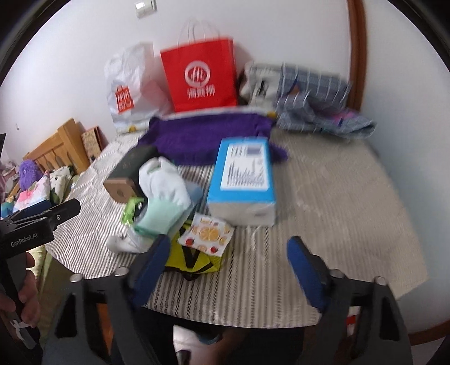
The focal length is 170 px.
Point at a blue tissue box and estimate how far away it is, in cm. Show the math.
Location: (241, 195)
Edges: (211, 181), (272, 181)
Size in the image = 272 - 211 = 61 px
True size ≈ 8.6 cm
Distance = focal length × true size / size in the image = 170 × 8.6 / 61 = 24.0 cm
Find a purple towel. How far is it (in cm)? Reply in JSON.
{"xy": [188, 141], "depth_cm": 44.7}
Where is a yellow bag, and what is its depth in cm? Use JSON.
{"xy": [193, 262], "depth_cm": 20.7}
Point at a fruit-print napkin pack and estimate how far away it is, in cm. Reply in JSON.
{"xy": [210, 235], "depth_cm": 21.8}
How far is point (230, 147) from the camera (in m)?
0.303
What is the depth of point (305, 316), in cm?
15.8
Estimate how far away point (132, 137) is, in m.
0.547
